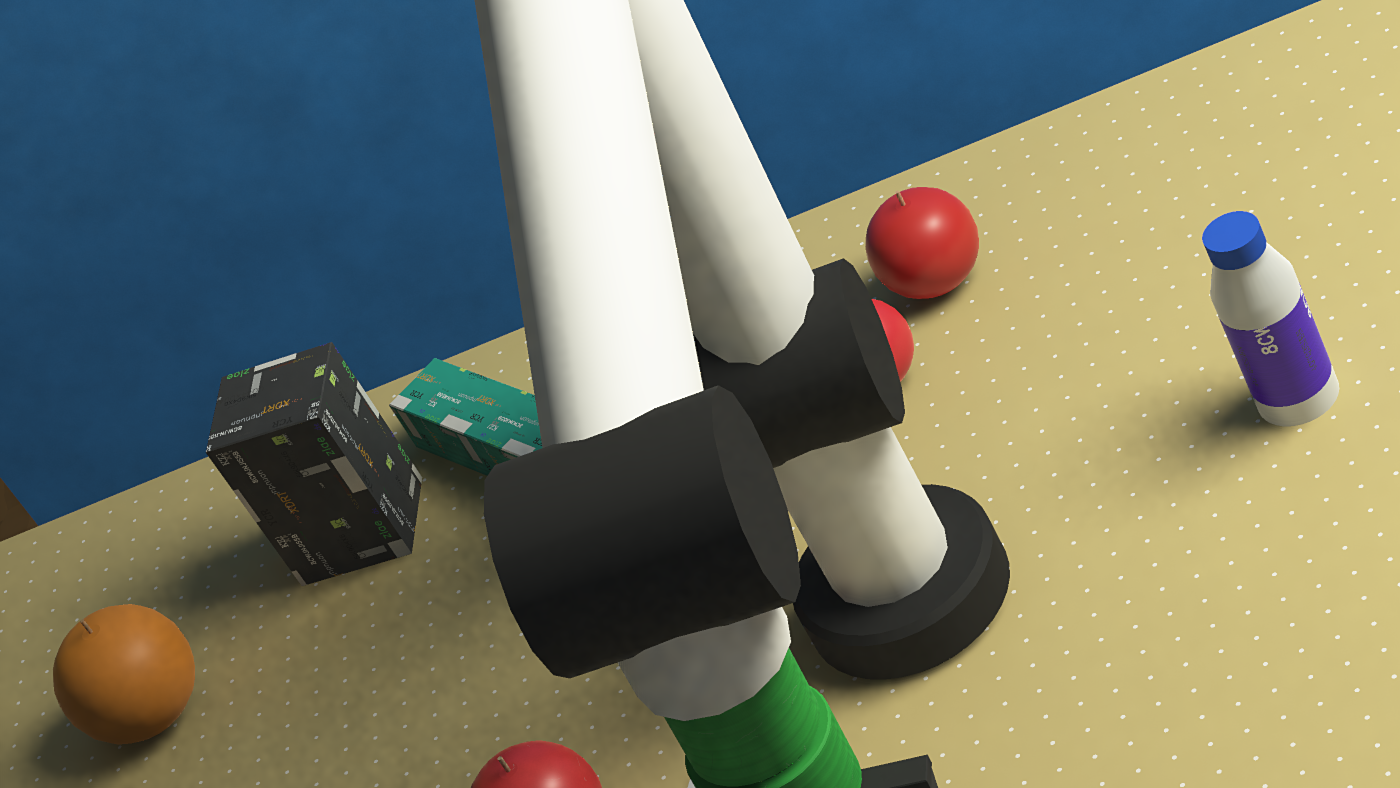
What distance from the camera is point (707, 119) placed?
149.2 cm

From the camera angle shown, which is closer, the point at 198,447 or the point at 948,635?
the point at 948,635

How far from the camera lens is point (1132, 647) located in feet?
5.27

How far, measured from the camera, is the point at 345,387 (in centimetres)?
187.9

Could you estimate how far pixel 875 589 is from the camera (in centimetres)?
164.5

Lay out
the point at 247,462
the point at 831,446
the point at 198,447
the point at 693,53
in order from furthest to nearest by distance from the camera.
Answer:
the point at 198,447
the point at 247,462
the point at 831,446
the point at 693,53

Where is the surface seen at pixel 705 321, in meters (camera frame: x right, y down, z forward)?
(0.003, -0.035, 1.544)

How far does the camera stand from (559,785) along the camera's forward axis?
5.322ft

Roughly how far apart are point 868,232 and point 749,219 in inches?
13.69

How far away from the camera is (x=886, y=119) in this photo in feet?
7.28

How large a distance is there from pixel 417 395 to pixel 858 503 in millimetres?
427

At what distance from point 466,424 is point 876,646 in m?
0.37

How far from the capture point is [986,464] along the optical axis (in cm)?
175.0

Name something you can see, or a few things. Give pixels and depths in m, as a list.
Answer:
- bottle (1268, 323): 1.626 m

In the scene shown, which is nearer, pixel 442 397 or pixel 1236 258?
pixel 1236 258

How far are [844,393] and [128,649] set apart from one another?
0.52 m

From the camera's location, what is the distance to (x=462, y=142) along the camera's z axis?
2.20 m

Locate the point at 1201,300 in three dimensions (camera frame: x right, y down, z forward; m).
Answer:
(0.280, -0.052, 1.774)
